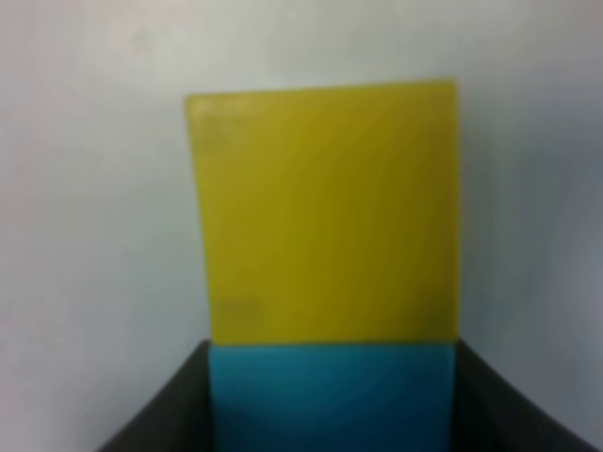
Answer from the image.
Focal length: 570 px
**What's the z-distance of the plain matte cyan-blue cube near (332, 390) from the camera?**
4.1 inches

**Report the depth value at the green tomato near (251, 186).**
I can't find the green tomato in this picture.

